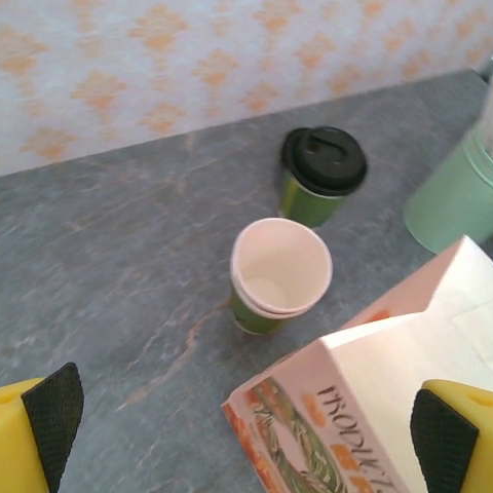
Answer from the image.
Coming at the mint-green cup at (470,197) from the side nearest the gripper: is that from the left or right in the image?
=> left
Answer true or false: in the wrist camera view, the gripper is to the left of the mint-green cup.
=> true
